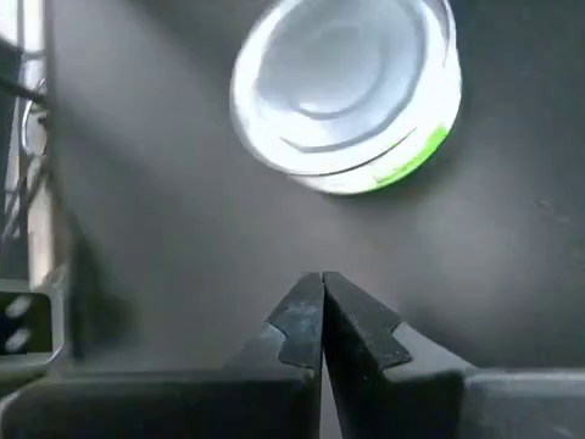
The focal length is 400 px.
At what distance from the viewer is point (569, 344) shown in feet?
0.410

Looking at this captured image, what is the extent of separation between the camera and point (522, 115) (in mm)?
145

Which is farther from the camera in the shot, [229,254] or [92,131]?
[92,131]

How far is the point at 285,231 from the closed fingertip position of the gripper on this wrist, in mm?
77

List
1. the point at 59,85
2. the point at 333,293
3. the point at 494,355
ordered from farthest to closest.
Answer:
1. the point at 59,85
2. the point at 494,355
3. the point at 333,293

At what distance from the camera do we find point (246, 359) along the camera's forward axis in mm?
61

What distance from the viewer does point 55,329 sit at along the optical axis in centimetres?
22.8

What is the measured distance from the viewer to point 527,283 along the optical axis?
13.4cm

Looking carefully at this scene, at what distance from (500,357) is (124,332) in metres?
0.187

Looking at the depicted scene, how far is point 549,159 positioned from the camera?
0.139m

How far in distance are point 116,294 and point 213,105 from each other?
0.124 metres

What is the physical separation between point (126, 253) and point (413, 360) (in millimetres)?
209

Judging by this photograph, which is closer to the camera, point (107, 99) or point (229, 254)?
point (229, 254)

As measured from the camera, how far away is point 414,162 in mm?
151

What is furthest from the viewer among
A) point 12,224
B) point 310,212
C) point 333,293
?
point 12,224

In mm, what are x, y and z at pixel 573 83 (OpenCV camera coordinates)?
(99, -48, 140)

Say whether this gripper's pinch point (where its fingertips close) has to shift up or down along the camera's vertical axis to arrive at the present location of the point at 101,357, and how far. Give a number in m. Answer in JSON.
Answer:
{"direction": "down", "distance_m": 0.061}

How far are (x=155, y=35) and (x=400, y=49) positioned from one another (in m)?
0.200

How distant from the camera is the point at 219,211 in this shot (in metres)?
0.205

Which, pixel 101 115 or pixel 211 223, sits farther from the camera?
pixel 101 115

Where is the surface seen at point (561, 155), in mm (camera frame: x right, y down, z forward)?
(93, -22, 137)

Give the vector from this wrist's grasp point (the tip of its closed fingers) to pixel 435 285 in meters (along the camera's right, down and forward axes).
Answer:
(0.044, 0.006, 0.038)

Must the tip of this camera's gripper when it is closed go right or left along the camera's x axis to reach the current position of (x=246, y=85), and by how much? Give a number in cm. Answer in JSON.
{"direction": "left", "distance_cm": 2.7}

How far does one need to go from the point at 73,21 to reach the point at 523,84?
348mm

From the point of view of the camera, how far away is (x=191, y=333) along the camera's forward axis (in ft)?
0.649

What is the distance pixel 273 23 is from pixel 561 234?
12.9 centimetres

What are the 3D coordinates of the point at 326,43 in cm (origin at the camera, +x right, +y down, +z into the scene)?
(1.2, -6.4, 14.3)
